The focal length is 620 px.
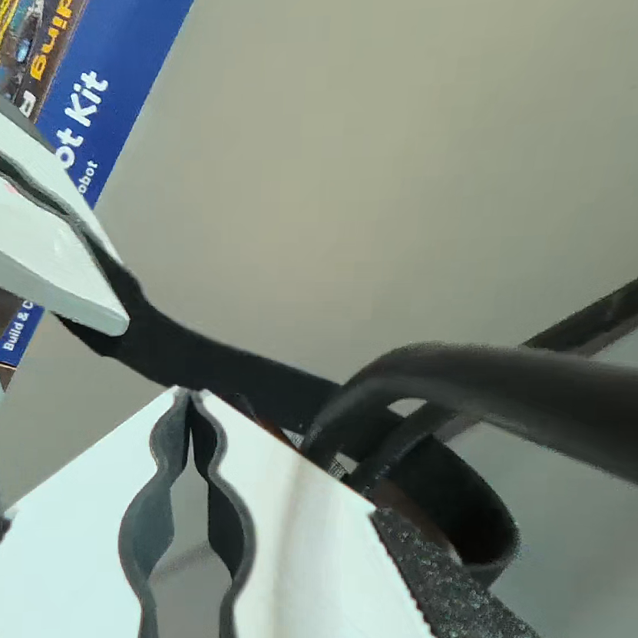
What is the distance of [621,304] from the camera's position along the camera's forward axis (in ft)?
0.513

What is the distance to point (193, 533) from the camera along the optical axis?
0.223 m

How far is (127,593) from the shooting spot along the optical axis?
0.238 feet

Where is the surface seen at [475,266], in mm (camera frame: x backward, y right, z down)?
(-191, 40, -11)

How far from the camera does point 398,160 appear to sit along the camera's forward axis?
0.222 metres

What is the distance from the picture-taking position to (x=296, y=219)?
24.4cm

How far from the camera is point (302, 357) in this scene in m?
0.220

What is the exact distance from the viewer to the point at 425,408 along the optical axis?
0.164 metres

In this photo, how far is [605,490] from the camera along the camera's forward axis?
0.492 feet

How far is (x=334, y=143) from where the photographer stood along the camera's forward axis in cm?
24.4

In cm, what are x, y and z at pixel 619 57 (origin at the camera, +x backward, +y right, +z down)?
(-18.8, 6.9, -5.8)
